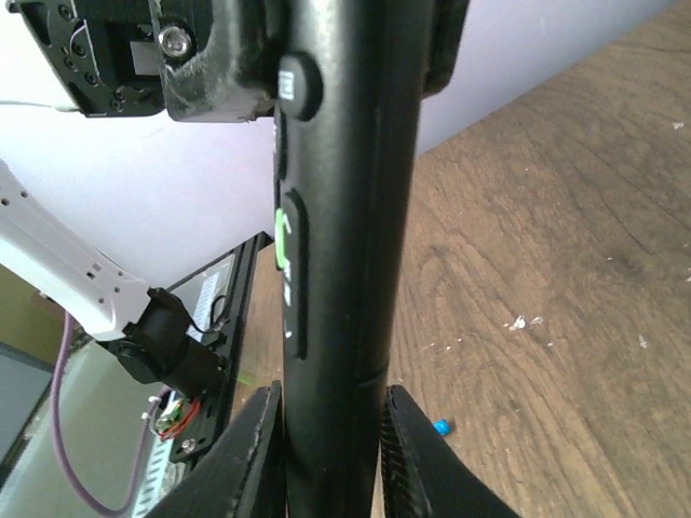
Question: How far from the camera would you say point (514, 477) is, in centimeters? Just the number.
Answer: 27.7

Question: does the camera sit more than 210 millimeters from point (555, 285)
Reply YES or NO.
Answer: YES

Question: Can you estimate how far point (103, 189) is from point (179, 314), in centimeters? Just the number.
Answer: 36.6

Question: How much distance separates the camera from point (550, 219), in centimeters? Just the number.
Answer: 40.5

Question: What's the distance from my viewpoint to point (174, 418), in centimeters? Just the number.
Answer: 50.6

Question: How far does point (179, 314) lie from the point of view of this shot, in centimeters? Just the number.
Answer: 48.7

